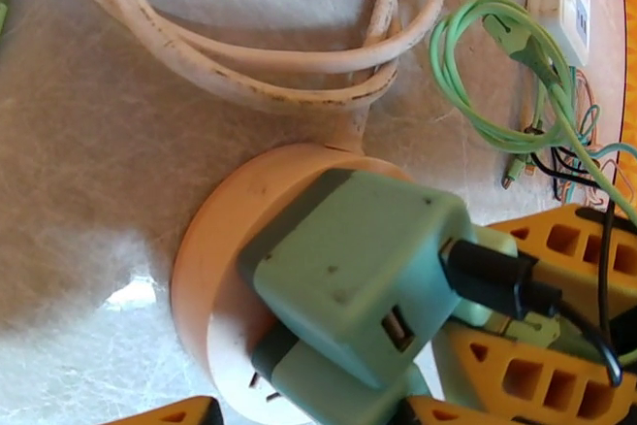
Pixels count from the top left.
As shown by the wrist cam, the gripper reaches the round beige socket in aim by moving up.
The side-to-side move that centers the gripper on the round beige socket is 2.3 cm to the left.
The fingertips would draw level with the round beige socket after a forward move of 1.9 cm.
